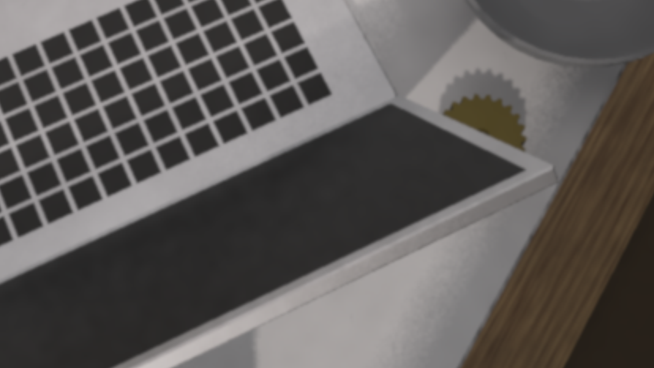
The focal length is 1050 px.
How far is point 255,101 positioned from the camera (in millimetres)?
641

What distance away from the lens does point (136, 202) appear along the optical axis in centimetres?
62.2

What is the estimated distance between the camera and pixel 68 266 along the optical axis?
1.899 feet

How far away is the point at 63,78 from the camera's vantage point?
25.24 inches

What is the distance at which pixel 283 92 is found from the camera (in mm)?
642
